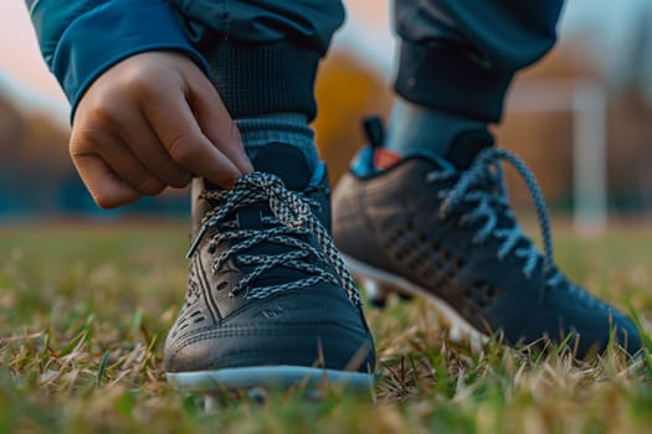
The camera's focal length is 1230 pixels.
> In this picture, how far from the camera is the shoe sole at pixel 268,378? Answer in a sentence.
It's 0.558 meters away.
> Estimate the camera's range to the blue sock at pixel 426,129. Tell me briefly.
Estimated at 0.807 meters.
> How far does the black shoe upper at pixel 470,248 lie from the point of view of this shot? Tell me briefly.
Close to 0.760 meters.
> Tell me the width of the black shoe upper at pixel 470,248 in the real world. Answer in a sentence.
That'd be about 0.098 meters.
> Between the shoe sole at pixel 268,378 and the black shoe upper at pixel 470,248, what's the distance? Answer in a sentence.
I'd say 0.238 meters.
